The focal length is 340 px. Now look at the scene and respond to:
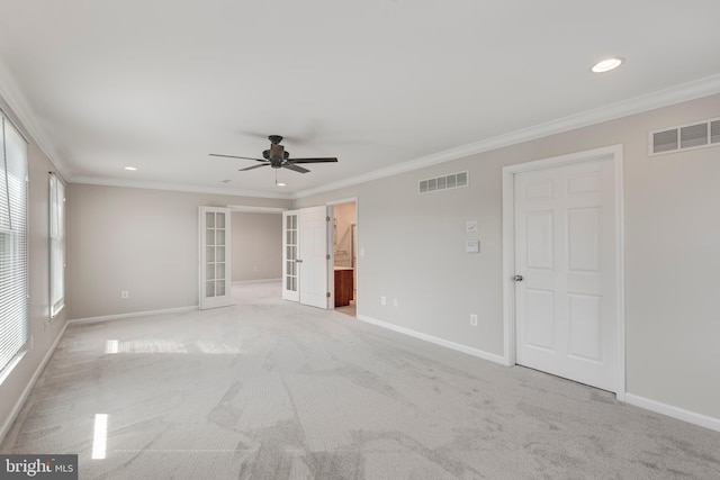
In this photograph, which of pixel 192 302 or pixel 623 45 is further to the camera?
pixel 192 302

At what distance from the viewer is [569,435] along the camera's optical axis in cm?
237

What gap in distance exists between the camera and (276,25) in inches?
71.2

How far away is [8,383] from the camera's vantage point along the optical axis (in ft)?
8.16

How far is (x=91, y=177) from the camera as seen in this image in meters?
5.78

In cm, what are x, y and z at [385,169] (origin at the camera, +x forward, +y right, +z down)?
(527, 39, -109)

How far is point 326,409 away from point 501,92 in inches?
112

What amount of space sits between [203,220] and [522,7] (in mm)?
6515

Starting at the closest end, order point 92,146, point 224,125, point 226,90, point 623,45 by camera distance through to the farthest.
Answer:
point 623,45, point 226,90, point 224,125, point 92,146

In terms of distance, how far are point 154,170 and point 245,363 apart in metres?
3.55

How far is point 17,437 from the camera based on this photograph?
7.68ft

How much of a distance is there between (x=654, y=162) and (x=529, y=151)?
1059 mm

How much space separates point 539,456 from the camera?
214cm

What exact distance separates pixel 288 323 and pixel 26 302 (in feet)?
10.7

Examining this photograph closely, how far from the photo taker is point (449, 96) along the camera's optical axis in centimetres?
271

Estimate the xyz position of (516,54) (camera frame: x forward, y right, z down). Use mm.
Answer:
(2109, 968, -1145)

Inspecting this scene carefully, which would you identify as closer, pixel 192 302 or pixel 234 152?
pixel 234 152

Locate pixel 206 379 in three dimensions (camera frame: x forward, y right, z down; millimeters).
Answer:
(3340, -1500, 1362)

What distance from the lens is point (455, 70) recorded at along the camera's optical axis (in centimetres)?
230

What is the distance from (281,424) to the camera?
2.51 metres

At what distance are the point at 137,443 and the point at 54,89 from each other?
262cm

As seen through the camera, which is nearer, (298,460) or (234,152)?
(298,460)

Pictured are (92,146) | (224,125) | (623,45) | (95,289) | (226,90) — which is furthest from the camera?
(95,289)
